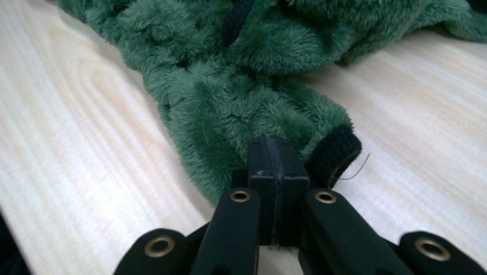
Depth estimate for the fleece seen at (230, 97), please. 0.10 m.
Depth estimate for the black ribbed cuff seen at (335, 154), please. 0.08 m.
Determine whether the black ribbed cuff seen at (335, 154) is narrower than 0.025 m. Yep.
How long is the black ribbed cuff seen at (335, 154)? 0.02 m.
